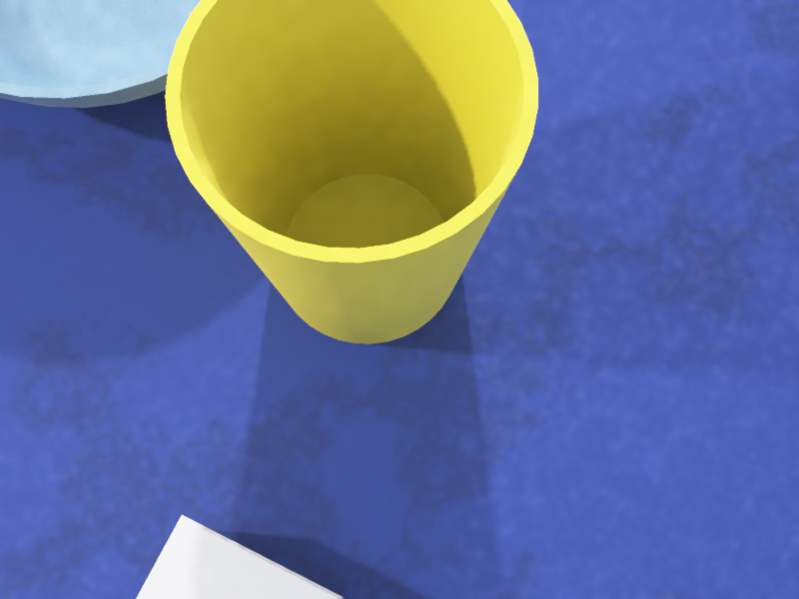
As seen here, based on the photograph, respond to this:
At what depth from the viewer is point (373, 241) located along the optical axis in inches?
13.11

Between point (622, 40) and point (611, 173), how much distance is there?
0.046m

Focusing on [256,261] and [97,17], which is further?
[97,17]

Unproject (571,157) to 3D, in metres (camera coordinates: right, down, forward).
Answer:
(0.053, -0.044, 0.346)

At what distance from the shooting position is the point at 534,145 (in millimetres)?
347

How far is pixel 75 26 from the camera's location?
35.5cm

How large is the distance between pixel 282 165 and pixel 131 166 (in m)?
0.060

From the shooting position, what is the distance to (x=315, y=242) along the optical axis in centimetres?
33.3

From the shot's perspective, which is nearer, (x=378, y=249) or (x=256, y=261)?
(x=378, y=249)

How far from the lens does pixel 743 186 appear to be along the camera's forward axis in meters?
0.342

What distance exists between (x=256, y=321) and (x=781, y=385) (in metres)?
0.152

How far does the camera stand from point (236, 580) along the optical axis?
0.906 feet

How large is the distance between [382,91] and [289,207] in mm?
50

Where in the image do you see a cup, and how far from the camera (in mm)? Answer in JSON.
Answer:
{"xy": [354, 144], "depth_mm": 324}

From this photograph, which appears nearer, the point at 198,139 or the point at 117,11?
the point at 198,139

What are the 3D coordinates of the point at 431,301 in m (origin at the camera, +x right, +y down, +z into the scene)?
(0.009, 0.001, 0.297)

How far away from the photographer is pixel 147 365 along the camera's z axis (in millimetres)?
326

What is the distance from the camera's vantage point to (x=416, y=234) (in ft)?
1.095
